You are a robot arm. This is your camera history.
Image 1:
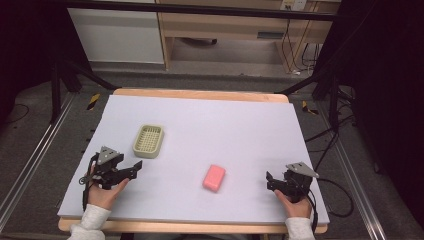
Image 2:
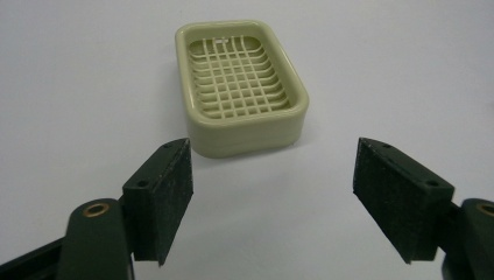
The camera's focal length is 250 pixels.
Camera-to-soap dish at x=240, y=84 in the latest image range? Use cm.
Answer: around 20.2 cm
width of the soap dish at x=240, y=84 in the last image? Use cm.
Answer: around 8.2 cm
